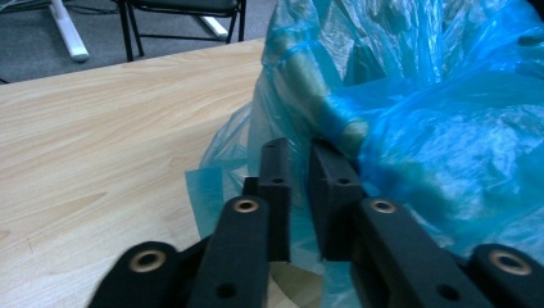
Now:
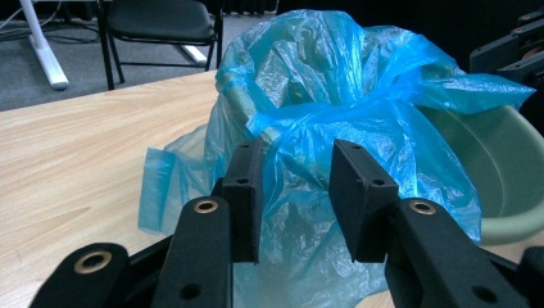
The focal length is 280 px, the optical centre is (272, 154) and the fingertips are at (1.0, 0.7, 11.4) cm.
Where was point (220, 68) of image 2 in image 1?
[270, 30]
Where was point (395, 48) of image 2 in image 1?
[490, 12]
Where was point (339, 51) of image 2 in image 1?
[422, 7]
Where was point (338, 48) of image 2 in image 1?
[420, 2]
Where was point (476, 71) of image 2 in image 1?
out of view
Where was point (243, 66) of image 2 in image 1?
[303, 19]
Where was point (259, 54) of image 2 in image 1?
[319, 6]
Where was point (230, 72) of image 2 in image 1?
[285, 34]
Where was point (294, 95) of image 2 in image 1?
[358, 64]
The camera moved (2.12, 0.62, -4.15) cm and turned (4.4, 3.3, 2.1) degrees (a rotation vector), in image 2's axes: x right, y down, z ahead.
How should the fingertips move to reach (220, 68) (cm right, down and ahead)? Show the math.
Match in image 1: (270, 30)
Lens distortion: small
With the camera's turn undone = (270, 30) rotated by (-4.4, -3.3, -2.1) degrees = (250, 55)
Disparity in x = 250 - 220 = 30 px
Pixels from centre = 250 - 272 = -22 px
Depth = (focal length * move right - pixels from centre * move ahead) / disparity = (280 * 2.12 - (-22) * (-4.15)) / 30 = (593.6 - 91.3) / 30 = 502.3 / 30 = 16.7 cm
Right of the camera = (x - centre x) * depth / focal length = (220 - 272) * 16.7 / 280 = -3.1 cm
Down from the camera = (y - centre y) * depth / focal length = (68 - 154) * 16.7 / 280 = -5.1 cm
From the fingertips = (right, down, depth) - fingertips = (-3.1, -5.1, 16.7) - (1.0, 0.7, 11.4) = (-4.1, -5.8, 5.3) cm
Between the fingers? no
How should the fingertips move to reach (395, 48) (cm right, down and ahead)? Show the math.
Match in image 1: (490, 12)
Lens distortion: small
With the camera's turn undone = (490, 12) rotated by (-4.4, -3.3, -2.1) degrees = (454, 36)
Disparity in x = 454 - 395 = 59 px
Pixels from centre = 454 - 272 = 182 px
Depth = (focal length * move right - pixels from centre * move ahead) / disparity = (280 * 2.12 - 182 * (-4.15)) / 59 = (593.6 - (-755.3)) / 59 = 1348.9 / 59 = 22.9 cm
Right of the camera ≈ 10.2 cm
Down from the camera ≈ -8.8 cm
From the fingertips = (right, down, depth) - fingertips = (10.2, -8.8, 22.9) - (1.0, 0.7, 11.4) = (9.2, -9.5, 11.5) cm
Between the fingers? no
